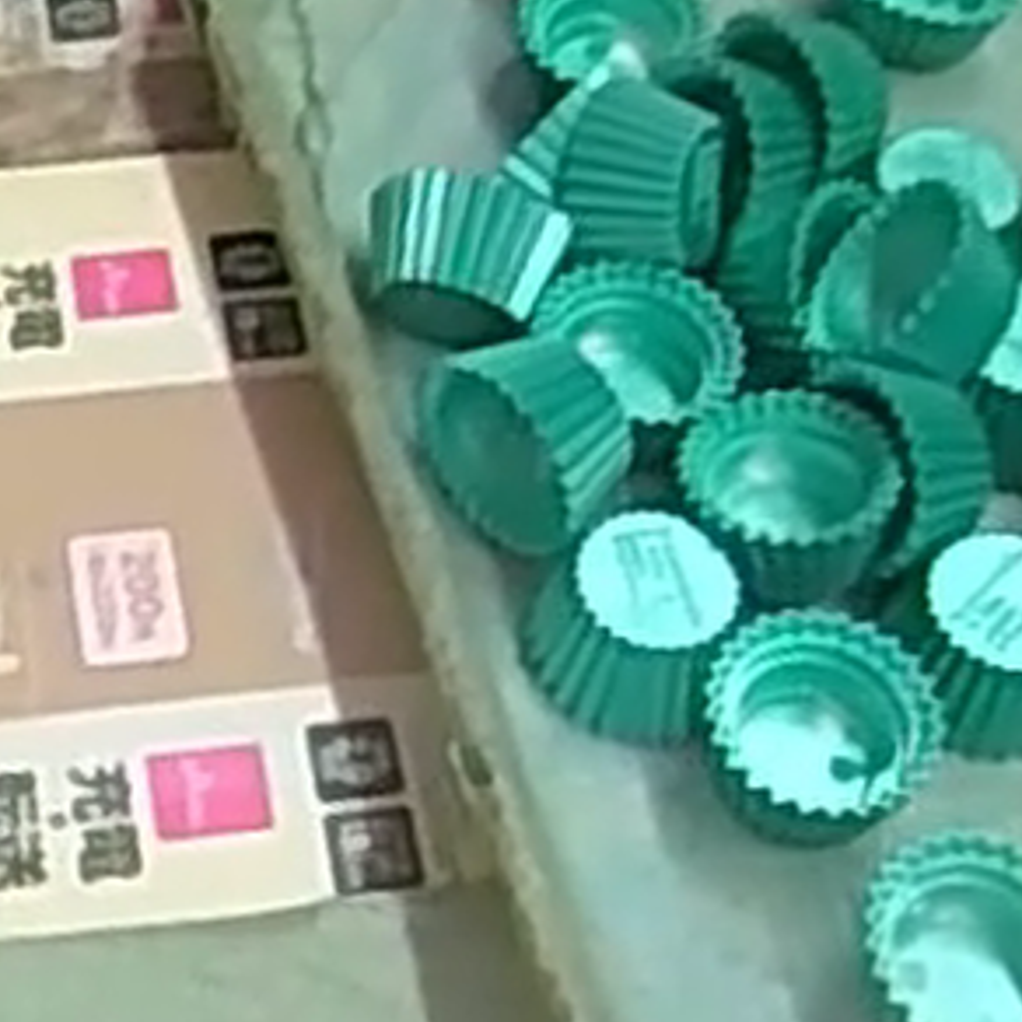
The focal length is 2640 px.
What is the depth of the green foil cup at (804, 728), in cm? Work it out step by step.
Opposite edges: (696, 728), (942, 728)
Actual size ≈ 3.4 cm
Size in pixels = 942 − 696 = 246 px
Distance from the camera = focal length × actual size ÷ size in pixels = 2640 × 3.4 ÷ 246 = 36.5 cm
